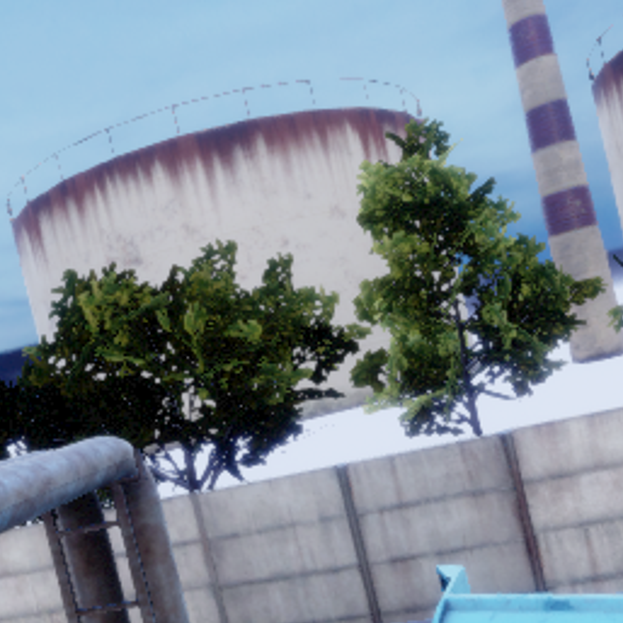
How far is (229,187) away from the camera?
79.9 meters

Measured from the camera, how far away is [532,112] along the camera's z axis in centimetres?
7263

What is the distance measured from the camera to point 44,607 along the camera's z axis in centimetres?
1485

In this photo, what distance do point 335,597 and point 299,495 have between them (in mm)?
2019

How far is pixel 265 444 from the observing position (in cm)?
1689

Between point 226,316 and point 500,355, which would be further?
point 500,355

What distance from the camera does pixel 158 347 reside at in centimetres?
1669

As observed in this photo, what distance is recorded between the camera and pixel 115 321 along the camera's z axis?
15875 millimetres

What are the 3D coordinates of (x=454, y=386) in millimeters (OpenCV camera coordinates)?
(3454, 1970, 19663)

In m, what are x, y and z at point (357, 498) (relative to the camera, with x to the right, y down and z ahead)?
(0.78, 3.42, 13.86)

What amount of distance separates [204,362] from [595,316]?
60.0 meters

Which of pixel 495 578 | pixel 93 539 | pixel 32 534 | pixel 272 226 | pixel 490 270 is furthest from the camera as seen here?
pixel 272 226

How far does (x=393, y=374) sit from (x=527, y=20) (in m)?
61.7

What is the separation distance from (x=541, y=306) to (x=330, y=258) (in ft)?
207

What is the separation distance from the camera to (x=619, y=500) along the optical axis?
13.4 m

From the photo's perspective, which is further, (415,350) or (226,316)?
(415,350)

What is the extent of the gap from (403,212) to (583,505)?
964 centimetres

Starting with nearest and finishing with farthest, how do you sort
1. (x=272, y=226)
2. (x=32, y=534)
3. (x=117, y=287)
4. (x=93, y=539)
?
(x=93, y=539), (x=32, y=534), (x=117, y=287), (x=272, y=226)

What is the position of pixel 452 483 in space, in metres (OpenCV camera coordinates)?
(2.40, 3.07, 13.64)

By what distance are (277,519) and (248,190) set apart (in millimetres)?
68161

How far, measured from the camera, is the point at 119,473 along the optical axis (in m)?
8.99

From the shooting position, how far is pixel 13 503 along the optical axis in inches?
256

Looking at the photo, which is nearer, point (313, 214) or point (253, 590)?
point (253, 590)
